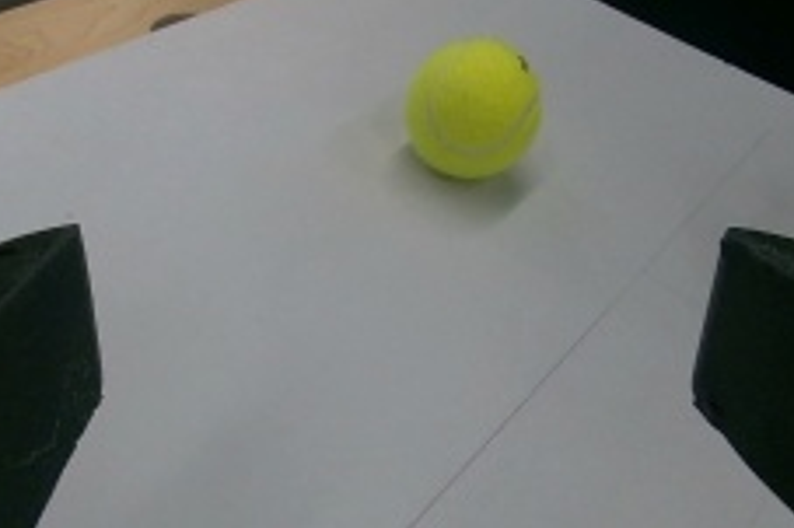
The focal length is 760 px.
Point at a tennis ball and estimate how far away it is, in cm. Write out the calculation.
Pixel: (477, 82)
Opposite edges: (473, 40), (473, 176)
Apparent size = 176 - 40 = 136 px
Actual size ≈ 6.2 cm
Distance = focal length × actual size / apparent size = 760 × 6.2 / 136 = 34.6 cm
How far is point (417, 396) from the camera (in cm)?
29.0
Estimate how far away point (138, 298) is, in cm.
30.2
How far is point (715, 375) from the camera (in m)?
0.097
